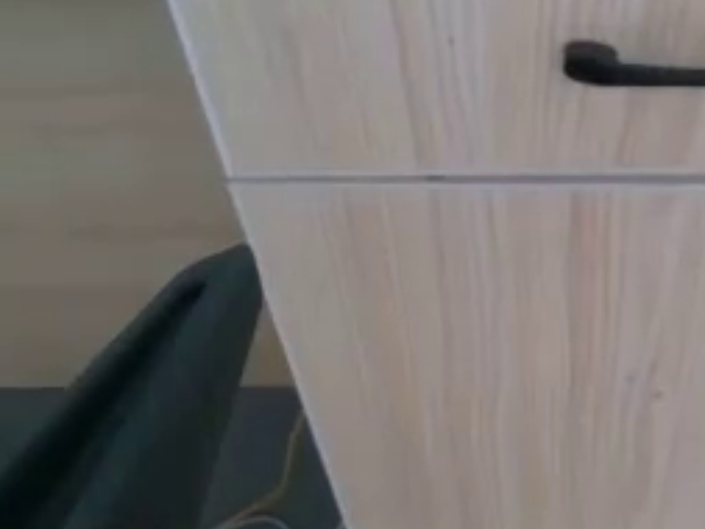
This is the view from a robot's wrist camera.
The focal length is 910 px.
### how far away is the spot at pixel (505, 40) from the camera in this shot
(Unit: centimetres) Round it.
About 36 centimetres from the camera.

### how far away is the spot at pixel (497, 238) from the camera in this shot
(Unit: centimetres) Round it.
About 45 centimetres from the camera.

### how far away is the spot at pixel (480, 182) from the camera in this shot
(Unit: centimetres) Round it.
About 42 centimetres from the camera.

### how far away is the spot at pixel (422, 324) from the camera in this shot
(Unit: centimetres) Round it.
About 51 centimetres from the camera.

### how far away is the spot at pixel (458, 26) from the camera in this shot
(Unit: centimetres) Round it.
About 35 centimetres from the camera.

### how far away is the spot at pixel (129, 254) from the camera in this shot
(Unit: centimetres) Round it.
About 134 centimetres from the camera.

